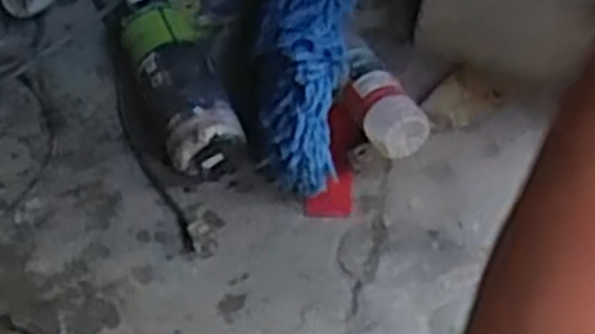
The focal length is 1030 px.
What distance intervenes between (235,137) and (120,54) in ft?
0.54

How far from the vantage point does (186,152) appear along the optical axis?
1058 mm

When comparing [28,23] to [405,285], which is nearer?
[405,285]

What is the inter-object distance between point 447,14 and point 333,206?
0.25 meters

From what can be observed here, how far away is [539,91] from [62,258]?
0.55 metres

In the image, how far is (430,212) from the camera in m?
1.11

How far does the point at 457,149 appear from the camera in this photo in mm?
1146

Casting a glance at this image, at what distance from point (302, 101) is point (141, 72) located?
7.90 inches

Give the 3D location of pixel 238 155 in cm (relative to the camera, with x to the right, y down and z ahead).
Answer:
(-6.3, -1.2, 110.7)

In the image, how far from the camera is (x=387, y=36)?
1225mm

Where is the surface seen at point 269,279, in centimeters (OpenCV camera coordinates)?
(-2.9, 11.4, 105.4)

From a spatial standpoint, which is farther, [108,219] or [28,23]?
[28,23]

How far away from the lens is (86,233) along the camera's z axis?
1.09m

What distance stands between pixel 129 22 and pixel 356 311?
0.41 m

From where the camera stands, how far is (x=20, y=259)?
1069 mm

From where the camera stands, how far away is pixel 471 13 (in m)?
1.12

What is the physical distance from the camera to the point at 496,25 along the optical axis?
1.12 meters

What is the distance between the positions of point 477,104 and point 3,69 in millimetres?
540

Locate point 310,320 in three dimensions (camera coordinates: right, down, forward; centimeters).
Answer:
(1.3, 15.3, 103.2)

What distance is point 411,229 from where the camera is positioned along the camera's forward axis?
1.09 metres
